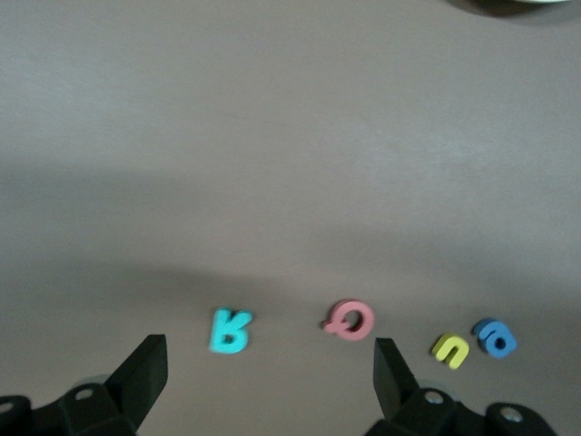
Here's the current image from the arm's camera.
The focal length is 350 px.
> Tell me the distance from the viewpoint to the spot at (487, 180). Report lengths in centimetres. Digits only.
27.5
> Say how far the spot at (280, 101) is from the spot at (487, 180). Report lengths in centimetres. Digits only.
17.3
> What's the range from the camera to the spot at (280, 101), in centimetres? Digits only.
25.3
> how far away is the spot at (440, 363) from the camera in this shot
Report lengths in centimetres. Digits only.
29.3
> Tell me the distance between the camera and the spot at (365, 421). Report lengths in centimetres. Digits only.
29.4
